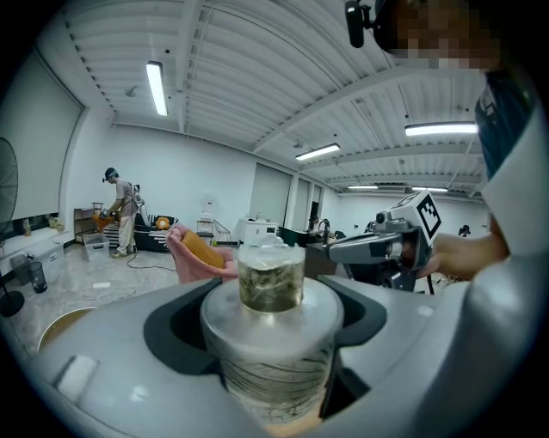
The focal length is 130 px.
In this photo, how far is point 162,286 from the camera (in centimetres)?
122.5

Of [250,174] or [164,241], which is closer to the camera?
[164,241]

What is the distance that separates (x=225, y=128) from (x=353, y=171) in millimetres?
4204

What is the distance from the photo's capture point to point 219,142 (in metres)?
2.93

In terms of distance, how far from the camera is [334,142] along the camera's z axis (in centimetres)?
263.3

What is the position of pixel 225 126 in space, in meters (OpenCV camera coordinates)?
(-1.119, -2.147, 2.526)

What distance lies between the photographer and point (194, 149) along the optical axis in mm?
2773

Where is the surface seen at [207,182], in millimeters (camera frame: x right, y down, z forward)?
(-1722, -949, 3075)

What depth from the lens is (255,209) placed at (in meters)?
4.07

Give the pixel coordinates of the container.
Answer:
[270, 287]

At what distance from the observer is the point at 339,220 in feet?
21.09

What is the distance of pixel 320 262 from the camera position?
1.52 meters

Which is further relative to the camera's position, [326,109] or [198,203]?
[198,203]

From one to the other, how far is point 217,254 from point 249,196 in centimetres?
268.7

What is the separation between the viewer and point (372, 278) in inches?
7.02

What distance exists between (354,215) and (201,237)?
20.942 feet

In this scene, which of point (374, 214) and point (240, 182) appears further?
point (374, 214)

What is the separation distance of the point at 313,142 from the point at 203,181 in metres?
2.92
